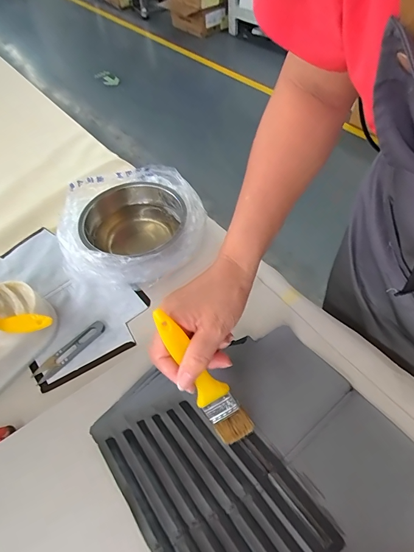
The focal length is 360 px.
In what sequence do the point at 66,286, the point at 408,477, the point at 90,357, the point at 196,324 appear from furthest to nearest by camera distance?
1. the point at 66,286
2. the point at 90,357
3. the point at 408,477
4. the point at 196,324

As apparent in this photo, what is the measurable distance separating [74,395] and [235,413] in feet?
0.620

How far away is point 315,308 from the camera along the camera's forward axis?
48.3 cm

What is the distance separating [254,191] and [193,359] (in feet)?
0.579

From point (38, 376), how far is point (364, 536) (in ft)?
1.276

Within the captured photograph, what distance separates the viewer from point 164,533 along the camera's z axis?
1.115 feet

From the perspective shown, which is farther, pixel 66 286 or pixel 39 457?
pixel 66 286

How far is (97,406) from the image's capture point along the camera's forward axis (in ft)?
1.346

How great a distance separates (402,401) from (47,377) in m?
0.419

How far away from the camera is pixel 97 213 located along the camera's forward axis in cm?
52.3

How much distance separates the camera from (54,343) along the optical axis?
46.5 centimetres

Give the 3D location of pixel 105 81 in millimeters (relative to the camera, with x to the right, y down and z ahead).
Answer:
(-707, -1352, 2484)

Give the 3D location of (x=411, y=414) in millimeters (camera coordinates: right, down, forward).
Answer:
(224, 152, 392)

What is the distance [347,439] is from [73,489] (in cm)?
29.1

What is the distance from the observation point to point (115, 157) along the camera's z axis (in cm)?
70.2

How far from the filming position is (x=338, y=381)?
0.411m

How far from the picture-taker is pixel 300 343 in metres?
0.439

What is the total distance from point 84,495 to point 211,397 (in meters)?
0.164

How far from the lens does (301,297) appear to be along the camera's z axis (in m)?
0.488

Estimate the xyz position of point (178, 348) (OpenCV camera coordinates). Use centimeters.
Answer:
(-2.6, 6.4, 31.6)

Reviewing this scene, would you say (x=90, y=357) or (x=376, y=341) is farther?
(x=376, y=341)

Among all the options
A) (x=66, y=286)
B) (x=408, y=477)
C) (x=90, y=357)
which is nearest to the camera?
(x=408, y=477)

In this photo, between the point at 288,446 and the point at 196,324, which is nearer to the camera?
the point at 196,324
